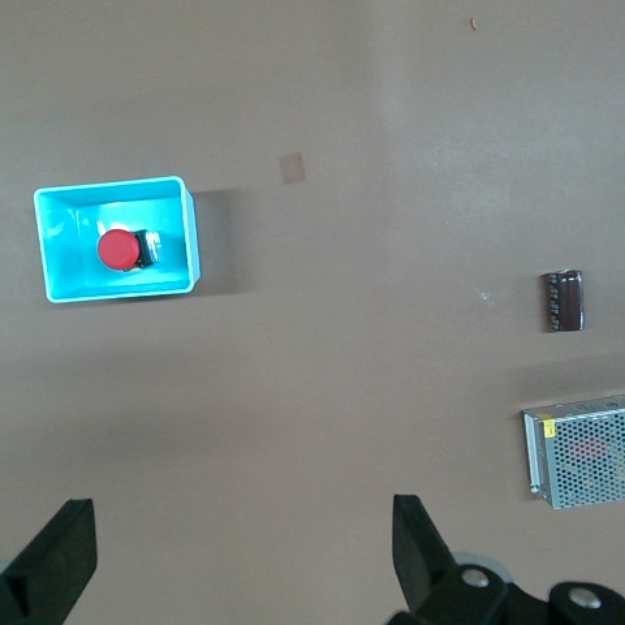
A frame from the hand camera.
If you faced the camera, which of your ears, right or left, would be nearer to the cyan tray @ (55, 249)? Format: JSON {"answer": "right"}
If the robot was trying to centre the dark cylinder @ (565, 301), did its aim overshoot to the right? Format: JSON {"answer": "no"}
Were the photo reflected across its horizontal midline, where would the dark cylinder @ (565, 301) end up, left or right? Format: JSON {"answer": "right"}
Bucketing x into two bins where bin 0 is the left half, which does the part of the cyan tray @ (55, 249) fall in, column 1 or column 0? Format: JSON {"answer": "column 0"}
